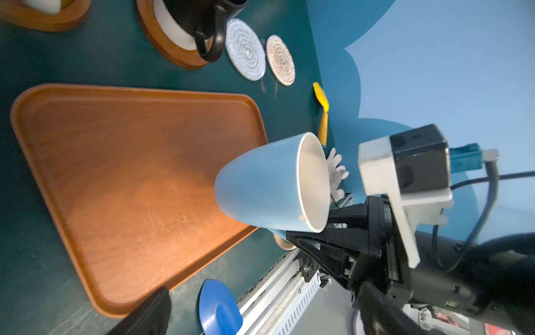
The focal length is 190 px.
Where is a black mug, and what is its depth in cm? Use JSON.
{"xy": [203, 16], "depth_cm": 21.4}
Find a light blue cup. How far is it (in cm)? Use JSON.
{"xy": [272, 185], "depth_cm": 15.3}
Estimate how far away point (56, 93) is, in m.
0.171
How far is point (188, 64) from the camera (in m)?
0.265
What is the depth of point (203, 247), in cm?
26.4
